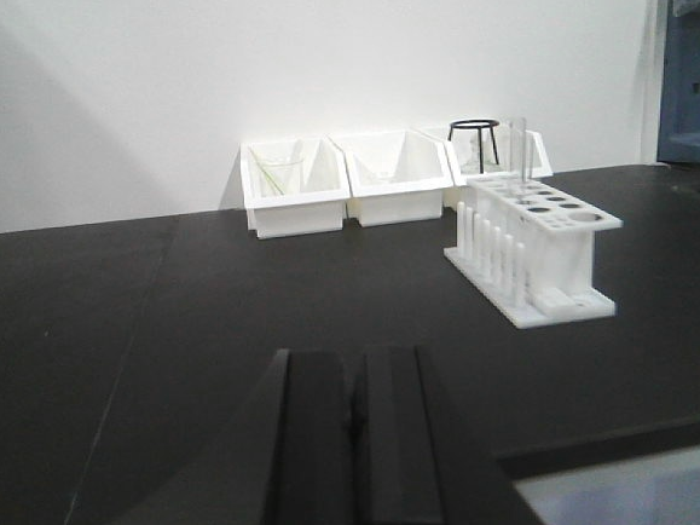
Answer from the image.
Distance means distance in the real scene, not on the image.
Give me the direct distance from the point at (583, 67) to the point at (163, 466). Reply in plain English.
I'd say 40.7 inches.

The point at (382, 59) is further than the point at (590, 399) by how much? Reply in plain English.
My estimate is 23.1 inches.

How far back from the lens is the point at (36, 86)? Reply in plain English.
Roughly 38.0 inches from the viewpoint.

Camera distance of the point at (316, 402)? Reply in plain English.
About 4.0 inches from the camera.

